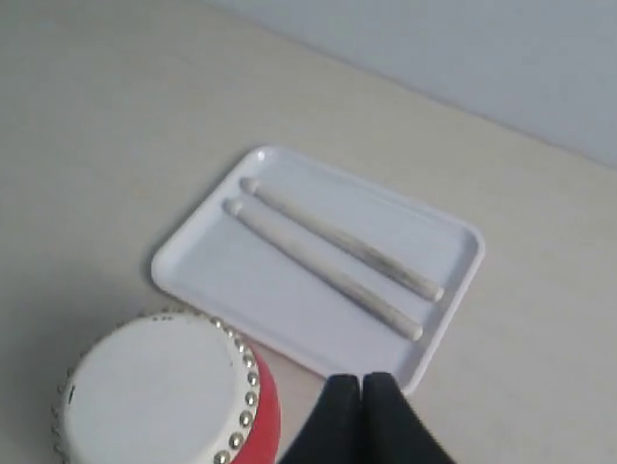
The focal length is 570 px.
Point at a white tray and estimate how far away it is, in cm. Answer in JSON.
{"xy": [212, 265], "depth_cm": 53.5}
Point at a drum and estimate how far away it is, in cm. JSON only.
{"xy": [165, 413], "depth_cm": 34.6}
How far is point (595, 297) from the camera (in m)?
0.512
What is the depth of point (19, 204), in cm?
58.0
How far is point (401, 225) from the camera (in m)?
0.559
